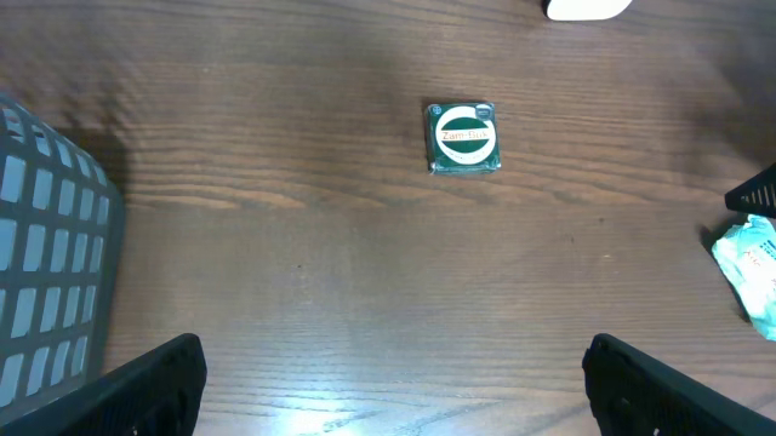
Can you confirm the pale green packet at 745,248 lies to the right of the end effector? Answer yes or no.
yes
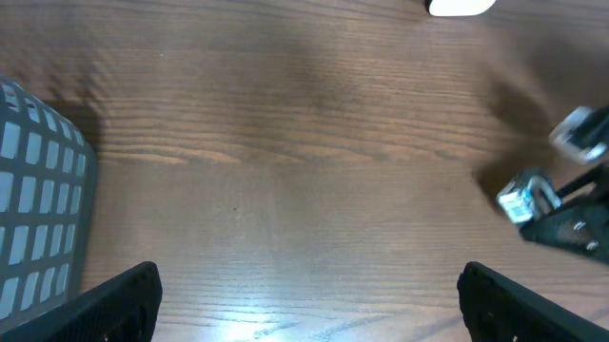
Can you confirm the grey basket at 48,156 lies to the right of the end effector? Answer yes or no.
no
